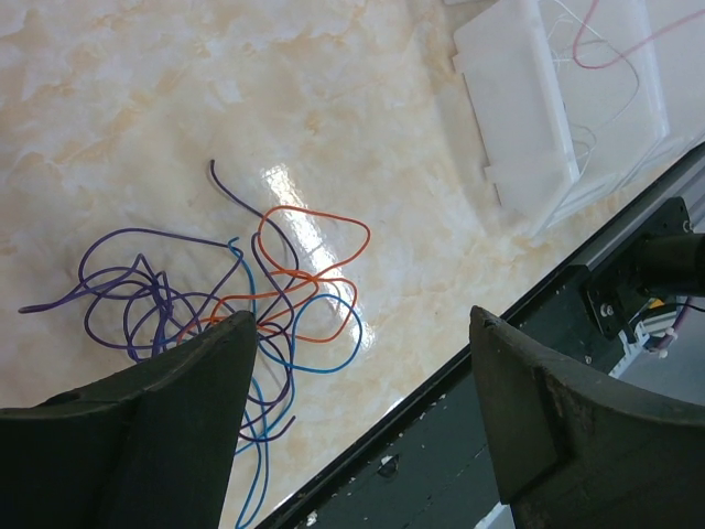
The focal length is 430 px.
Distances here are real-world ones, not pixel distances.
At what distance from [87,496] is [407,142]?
296mm

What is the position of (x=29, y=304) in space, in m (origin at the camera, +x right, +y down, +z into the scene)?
(-0.167, 0.020, 0.216)

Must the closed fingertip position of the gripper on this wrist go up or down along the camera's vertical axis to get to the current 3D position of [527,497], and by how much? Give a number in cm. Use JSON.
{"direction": "down", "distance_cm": 3.3}

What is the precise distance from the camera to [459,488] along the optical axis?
34.4cm

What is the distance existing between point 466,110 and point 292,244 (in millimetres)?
183

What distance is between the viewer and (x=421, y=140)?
12.83 inches

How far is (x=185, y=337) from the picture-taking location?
252 millimetres

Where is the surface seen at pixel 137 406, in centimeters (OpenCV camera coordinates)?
(-3.8, 2.4, 7.3)

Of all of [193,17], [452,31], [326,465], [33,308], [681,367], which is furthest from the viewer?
[681,367]

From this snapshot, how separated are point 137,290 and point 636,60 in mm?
391

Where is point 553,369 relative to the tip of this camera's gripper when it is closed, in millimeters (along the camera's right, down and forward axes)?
(40, 3, -59)

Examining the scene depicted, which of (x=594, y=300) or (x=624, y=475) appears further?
(x=594, y=300)

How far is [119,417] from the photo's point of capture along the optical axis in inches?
2.65

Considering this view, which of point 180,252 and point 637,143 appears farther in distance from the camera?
point 637,143

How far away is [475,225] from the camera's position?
0.35 m

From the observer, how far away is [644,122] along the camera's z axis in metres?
0.34

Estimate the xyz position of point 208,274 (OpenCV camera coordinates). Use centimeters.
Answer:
(-8.9, 0.6, 25.7)

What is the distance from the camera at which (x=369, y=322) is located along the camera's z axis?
0.31 m

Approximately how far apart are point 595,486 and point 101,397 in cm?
8.4

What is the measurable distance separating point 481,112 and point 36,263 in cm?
31.5

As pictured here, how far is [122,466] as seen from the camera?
0.223ft

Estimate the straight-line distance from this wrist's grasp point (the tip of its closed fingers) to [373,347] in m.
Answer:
0.17

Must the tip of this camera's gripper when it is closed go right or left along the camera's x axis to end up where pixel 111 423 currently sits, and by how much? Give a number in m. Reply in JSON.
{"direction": "left", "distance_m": 0.039}

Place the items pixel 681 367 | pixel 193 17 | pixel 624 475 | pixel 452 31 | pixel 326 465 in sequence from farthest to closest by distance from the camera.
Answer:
1. pixel 681 367
2. pixel 452 31
3. pixel 326 465
4. pixel 193 17
5. pixel 624 475

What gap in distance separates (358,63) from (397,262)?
144 mm

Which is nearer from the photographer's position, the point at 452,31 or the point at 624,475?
the point at 624,475

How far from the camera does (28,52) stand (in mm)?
214
